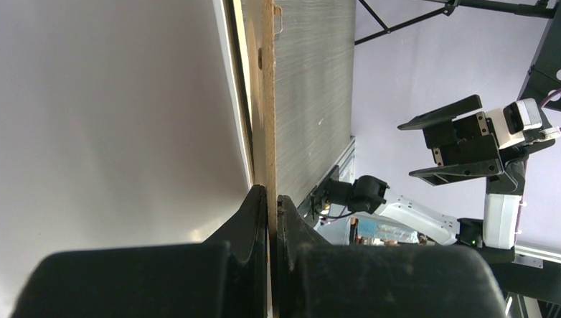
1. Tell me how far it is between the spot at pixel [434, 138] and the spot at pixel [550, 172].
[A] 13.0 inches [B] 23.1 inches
B
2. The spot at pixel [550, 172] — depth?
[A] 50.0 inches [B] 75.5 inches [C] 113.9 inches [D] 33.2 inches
D
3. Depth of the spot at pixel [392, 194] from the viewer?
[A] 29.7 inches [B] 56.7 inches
A
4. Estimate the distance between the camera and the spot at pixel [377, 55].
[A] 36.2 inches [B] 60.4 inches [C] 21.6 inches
A
